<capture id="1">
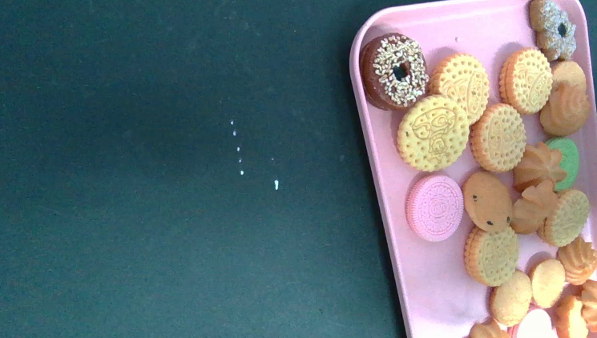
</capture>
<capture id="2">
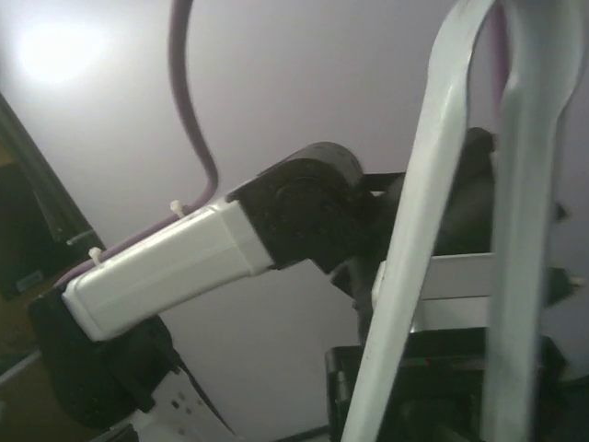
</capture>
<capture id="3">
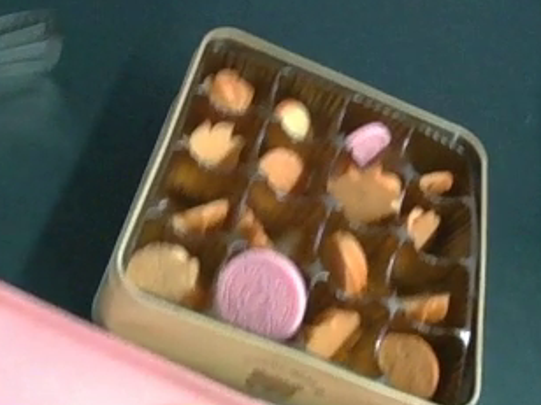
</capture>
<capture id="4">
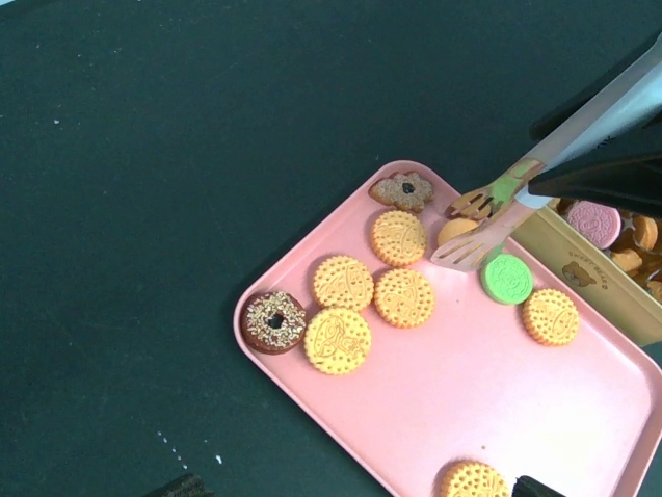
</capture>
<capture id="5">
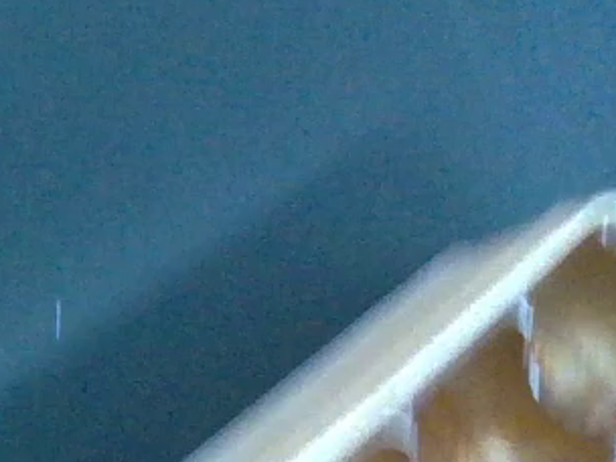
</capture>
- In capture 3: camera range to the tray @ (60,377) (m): 0.348
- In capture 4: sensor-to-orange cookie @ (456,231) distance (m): 0.338
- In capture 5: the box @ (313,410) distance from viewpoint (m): 0.221
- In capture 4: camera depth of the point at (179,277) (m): 0.335
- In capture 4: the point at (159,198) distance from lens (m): 0.357
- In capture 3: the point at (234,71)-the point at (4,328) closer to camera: point at (4,328)
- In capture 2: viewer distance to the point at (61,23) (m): 0.635
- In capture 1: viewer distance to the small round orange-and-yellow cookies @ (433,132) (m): 0.214
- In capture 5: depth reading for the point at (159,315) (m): 0.213
